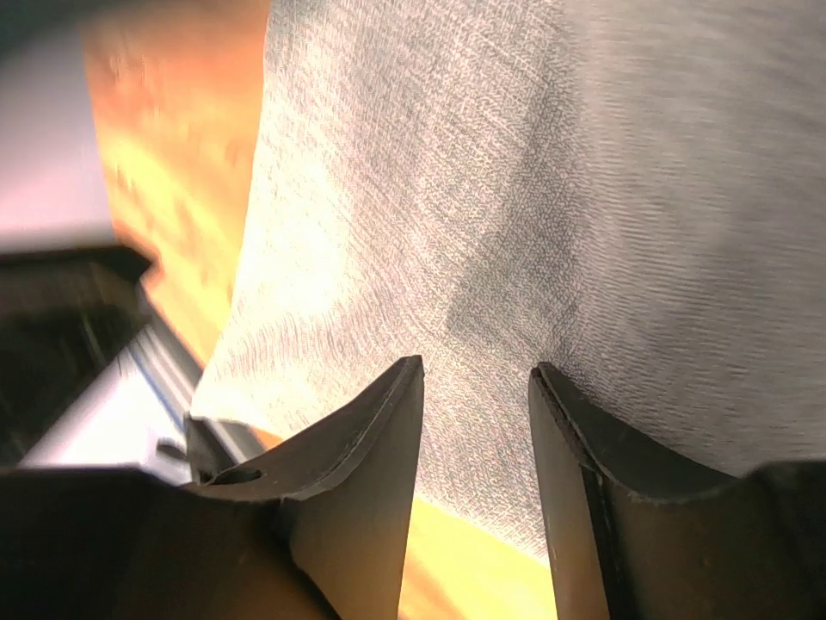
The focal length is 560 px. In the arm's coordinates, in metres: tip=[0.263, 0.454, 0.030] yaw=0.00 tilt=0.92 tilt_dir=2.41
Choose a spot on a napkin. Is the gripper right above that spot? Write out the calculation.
Napkin: at (714, 194)
Spot straight below the gripper: (511, 357)
Gap right in the picture ≈ 0.053 m
Gap up in the picture ≈ 0.050 m
Picture right, in the arm's axes = (cos(yaw), sin(yaw)) = (cos(0.00), sin(0.00)) = (1.000, 0.000)
Picture up, in the arm's axes = (-sin(yaw), cos(yaw)) = (0.000, 1.000)
Move = gap right × picture right + gap up × picture up = 0.053 × (1.000, 0.000) + 0.050 × (0.000, 1.000) = (0.053, 0.050) m
Target = tip + move = (0.263, 0.454) + (0.053, 0.050) = (0.316, 0.504) m
Length of the move = √(0.053² + 0.050²) = 0.073 m
Lined up (within 0.02 m)? 0.073 ≥ 0.02, so no
